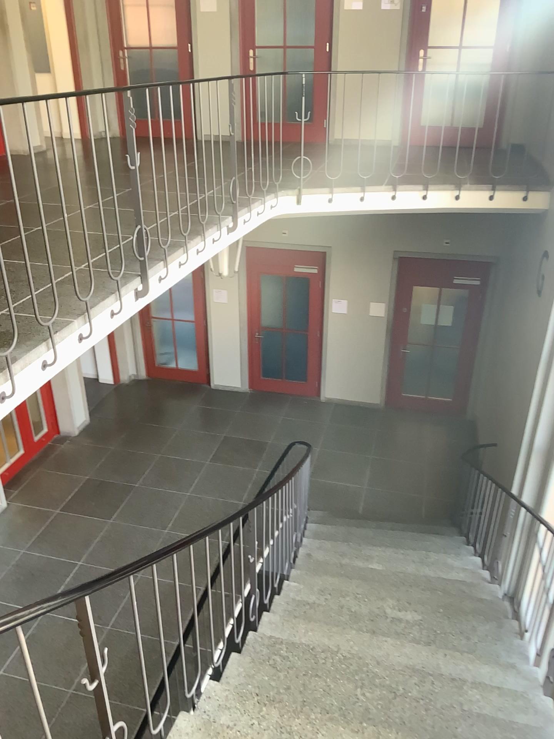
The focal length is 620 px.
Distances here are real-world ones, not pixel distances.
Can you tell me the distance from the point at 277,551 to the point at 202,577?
2015 mm

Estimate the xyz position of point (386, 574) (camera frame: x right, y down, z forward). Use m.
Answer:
(0.86, 1.65, 4.89)

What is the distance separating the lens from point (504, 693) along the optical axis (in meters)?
3.16

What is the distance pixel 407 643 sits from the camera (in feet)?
11.8

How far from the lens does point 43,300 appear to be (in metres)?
2.64

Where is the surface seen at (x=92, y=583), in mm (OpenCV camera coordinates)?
(-542, 629, 1794)

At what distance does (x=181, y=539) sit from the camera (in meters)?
2.45

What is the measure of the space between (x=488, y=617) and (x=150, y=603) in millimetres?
2947

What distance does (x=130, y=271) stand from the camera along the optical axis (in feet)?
10.8

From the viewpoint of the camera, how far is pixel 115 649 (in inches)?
79.2

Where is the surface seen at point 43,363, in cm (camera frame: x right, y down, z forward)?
(-98, -2, 256)

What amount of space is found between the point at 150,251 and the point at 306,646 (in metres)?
2.39

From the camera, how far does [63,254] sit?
8.38 feet

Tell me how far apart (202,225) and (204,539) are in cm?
214

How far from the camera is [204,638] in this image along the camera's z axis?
2838 mm

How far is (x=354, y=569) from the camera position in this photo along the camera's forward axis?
494cm
